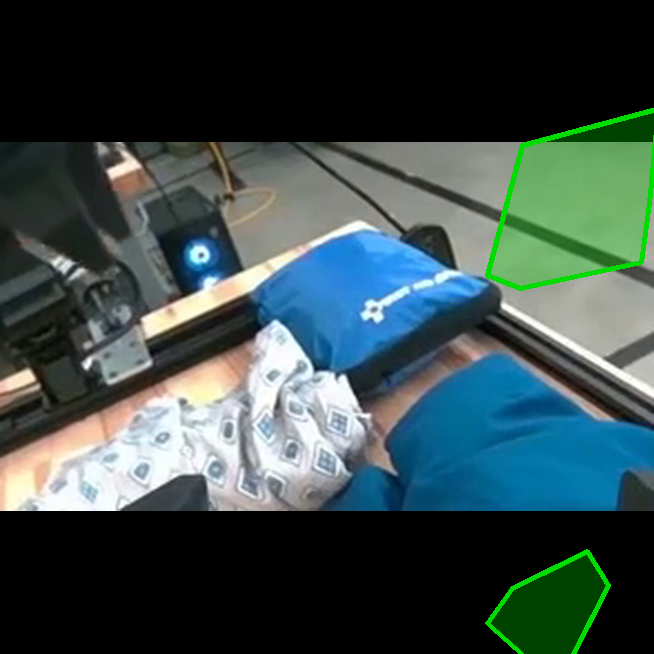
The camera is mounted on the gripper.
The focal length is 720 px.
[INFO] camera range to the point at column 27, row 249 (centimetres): 68.1
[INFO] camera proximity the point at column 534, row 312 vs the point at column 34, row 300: point at column 34, row 300
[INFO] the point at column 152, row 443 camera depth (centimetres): 50.4
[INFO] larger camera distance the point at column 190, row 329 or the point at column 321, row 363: point at column 190, row 329
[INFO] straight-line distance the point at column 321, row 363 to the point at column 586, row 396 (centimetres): 20.9
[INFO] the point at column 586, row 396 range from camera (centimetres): 53.0
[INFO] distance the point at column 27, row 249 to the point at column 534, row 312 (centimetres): 190.1
